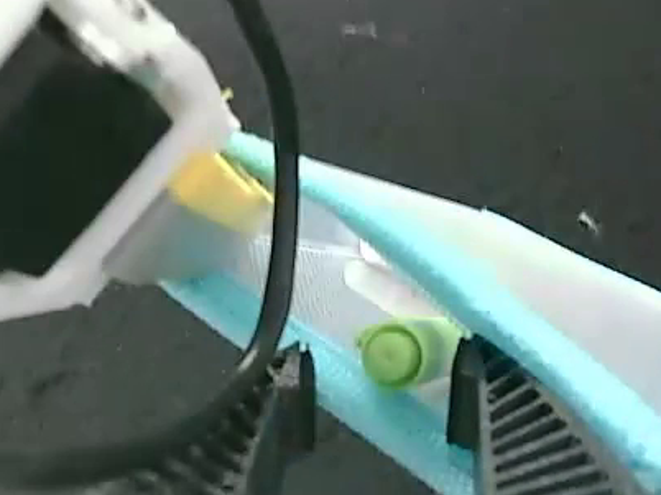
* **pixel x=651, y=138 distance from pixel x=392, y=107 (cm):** 12.3
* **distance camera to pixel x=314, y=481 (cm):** 29.0
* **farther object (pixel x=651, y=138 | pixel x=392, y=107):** pixel x=392, y=107
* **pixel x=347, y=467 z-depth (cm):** 28.9
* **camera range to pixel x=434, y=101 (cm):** 36.8
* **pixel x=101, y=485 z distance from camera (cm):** 9.5
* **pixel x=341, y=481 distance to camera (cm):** 28.7
